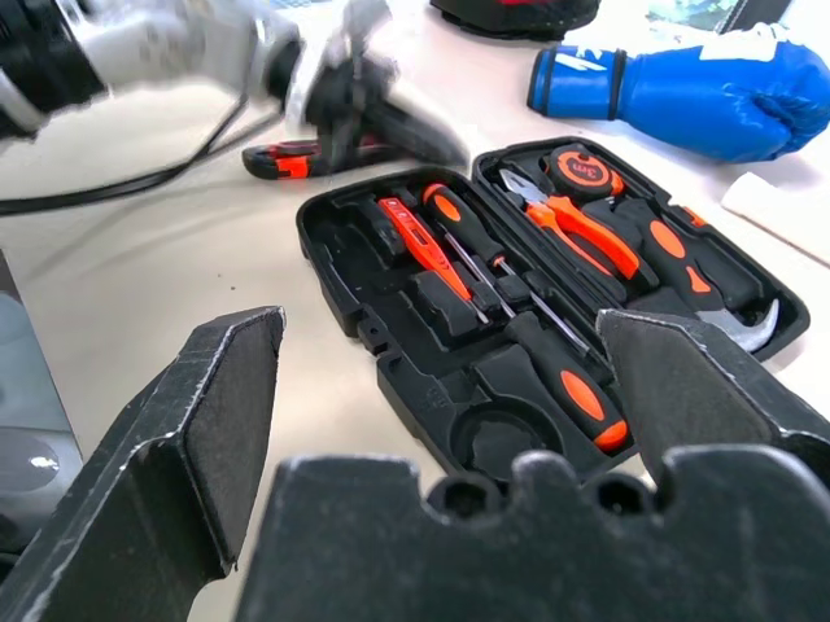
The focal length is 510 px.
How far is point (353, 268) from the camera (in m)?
0.336
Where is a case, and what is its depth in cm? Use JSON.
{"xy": [468, 385], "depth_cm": 28.0}
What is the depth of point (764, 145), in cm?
44.6
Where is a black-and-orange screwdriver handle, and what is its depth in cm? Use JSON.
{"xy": [575, 389], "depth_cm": 27.7}
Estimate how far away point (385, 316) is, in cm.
30.8
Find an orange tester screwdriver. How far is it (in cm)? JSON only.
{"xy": [422, 245], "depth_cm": 33.8}
